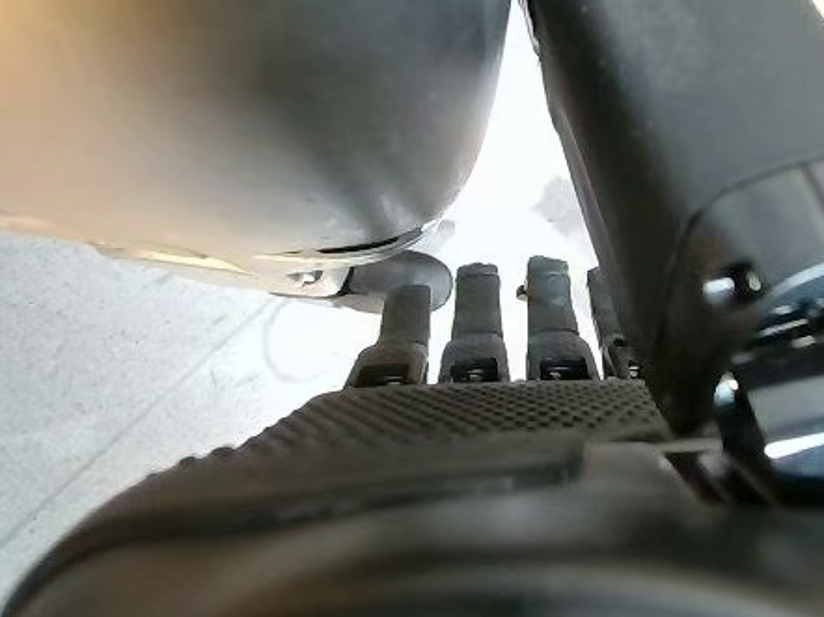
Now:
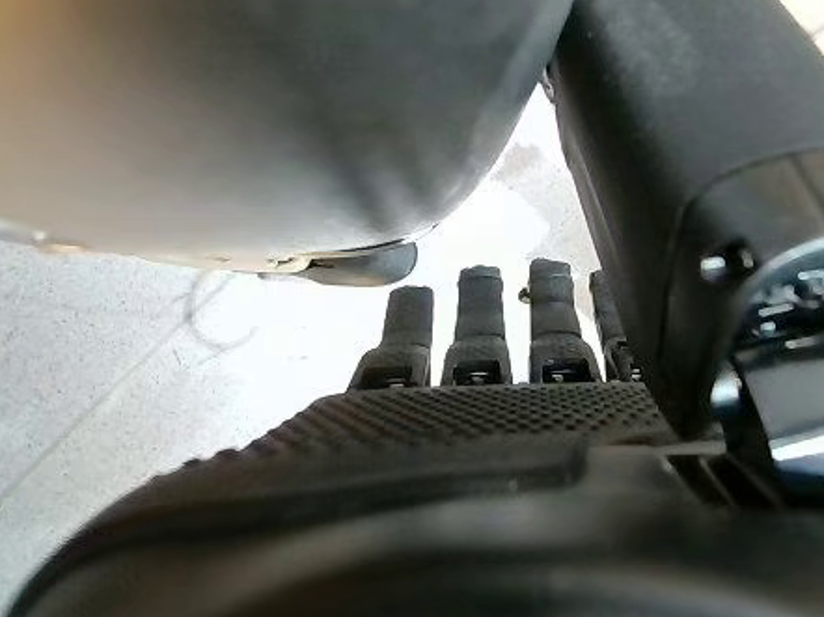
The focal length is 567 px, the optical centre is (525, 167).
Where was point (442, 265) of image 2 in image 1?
hidden
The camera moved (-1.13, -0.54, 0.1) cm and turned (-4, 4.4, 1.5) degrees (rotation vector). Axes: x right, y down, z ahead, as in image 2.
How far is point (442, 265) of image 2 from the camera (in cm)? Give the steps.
Same point in image 1: hidden, so can't triangulate
Estimated depth: about 64.5 cm
